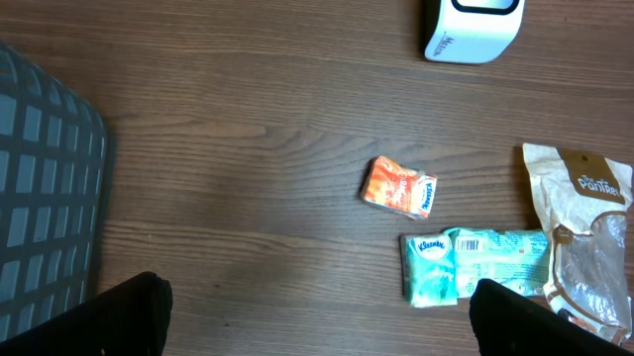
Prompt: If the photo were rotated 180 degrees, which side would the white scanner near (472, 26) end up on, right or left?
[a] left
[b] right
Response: a

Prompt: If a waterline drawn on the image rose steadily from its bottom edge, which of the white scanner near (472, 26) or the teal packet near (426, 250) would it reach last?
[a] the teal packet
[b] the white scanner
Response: b

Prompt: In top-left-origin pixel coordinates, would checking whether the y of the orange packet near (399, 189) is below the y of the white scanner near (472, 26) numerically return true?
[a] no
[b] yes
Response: a

